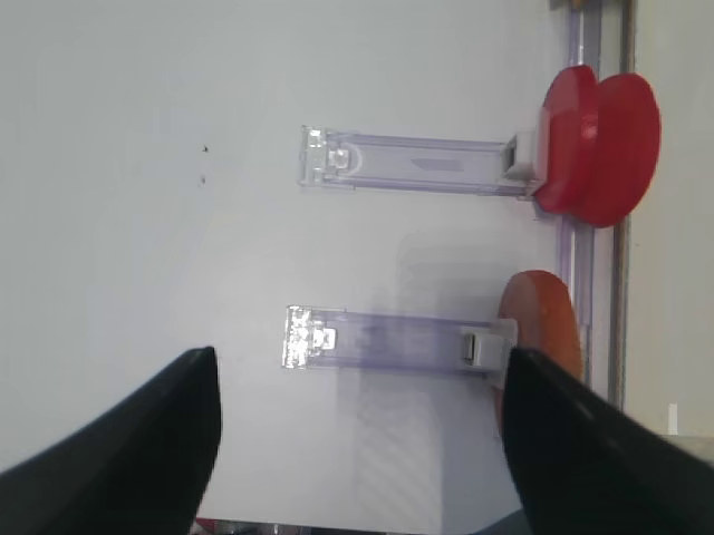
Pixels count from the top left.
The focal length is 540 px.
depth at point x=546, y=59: 0.36 m
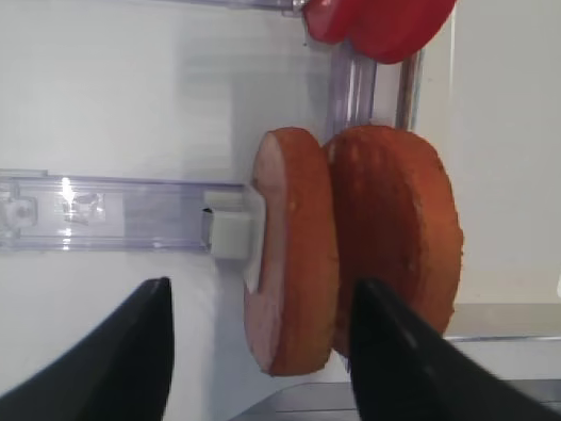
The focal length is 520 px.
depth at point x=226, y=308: 0.26 m
